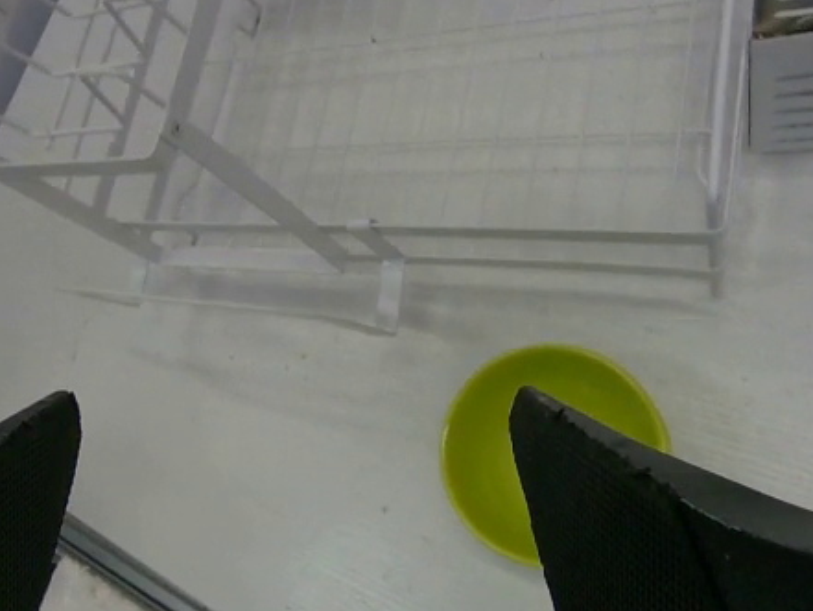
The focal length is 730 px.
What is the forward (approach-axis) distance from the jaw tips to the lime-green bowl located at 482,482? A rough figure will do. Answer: Approx. 4 inches.
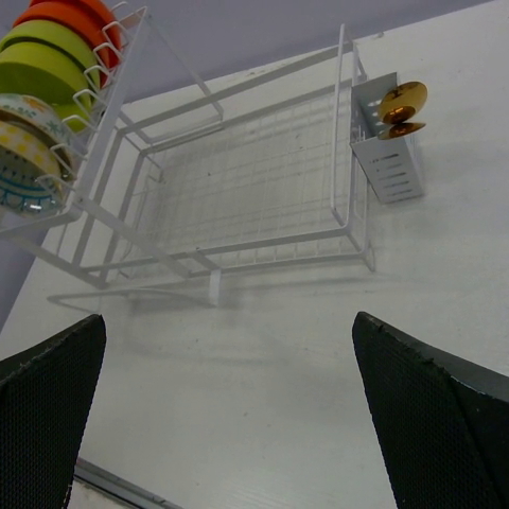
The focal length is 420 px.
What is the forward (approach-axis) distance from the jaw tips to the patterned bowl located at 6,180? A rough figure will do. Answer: Approx. 10 inches.
